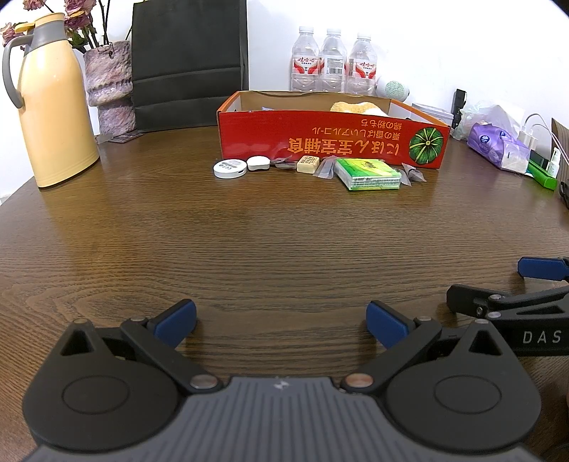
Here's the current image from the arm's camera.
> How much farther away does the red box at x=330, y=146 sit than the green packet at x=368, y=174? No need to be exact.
About 57 millimeters
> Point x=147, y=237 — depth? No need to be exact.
About 218 millimeters
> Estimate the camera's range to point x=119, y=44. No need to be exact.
About 398 millimeters
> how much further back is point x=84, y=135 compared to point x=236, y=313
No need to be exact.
About 184 millimeters
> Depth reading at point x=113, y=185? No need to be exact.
About 308 millimeters
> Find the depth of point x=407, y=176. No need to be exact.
About 316 millimeters
